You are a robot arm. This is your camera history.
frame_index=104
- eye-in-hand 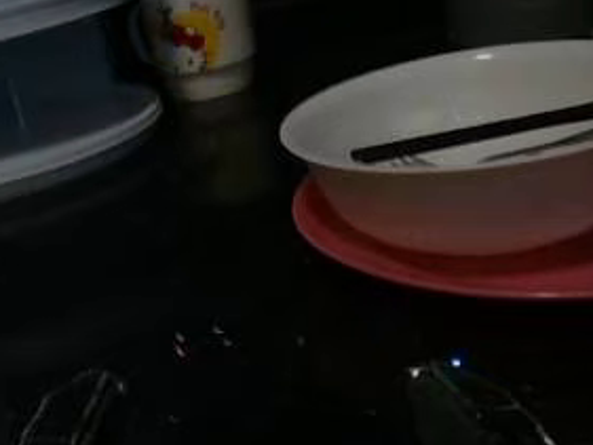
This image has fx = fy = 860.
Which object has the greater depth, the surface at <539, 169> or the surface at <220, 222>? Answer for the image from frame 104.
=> surface at <220, 222>
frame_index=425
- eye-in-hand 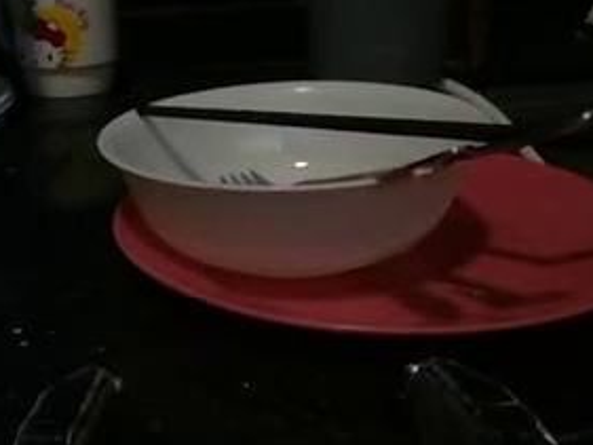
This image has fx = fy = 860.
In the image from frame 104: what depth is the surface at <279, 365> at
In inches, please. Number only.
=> 11.6
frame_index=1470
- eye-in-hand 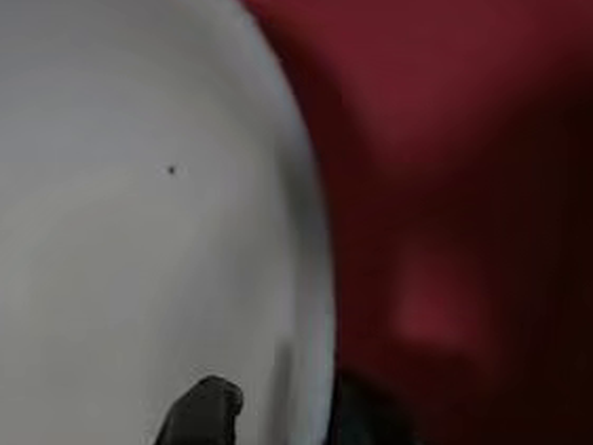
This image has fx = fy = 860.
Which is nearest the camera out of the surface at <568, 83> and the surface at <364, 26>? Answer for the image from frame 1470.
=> surface at <568, 83>
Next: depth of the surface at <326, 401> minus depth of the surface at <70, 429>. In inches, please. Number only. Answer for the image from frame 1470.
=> -2.7
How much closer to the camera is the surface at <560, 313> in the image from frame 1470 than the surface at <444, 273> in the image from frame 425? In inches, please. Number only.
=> 8.1
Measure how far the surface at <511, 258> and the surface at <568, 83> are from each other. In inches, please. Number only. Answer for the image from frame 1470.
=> 1.2
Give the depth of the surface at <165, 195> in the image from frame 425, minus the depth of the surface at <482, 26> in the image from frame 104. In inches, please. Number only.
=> -14.0
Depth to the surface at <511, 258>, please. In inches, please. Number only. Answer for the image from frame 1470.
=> 5.8
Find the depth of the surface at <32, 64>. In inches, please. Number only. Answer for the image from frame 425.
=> 25.1
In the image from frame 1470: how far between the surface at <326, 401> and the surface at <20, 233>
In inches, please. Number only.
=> 3.9
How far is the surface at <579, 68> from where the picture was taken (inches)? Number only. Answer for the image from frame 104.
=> 15.1
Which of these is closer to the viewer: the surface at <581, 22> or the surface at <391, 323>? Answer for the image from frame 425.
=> surface at <391, 323>
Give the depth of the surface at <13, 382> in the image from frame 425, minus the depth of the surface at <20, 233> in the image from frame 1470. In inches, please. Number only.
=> 4.3
